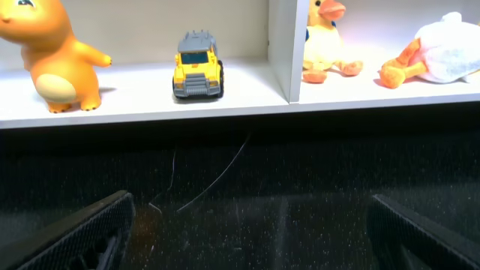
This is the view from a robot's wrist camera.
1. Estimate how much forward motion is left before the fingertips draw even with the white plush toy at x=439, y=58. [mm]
255
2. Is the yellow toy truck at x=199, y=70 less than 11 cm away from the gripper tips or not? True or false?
false
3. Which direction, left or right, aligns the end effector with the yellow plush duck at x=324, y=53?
right
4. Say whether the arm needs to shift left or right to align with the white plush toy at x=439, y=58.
right
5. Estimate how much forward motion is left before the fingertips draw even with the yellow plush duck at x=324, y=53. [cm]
31.2
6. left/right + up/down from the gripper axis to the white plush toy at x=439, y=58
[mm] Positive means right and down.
237, -26
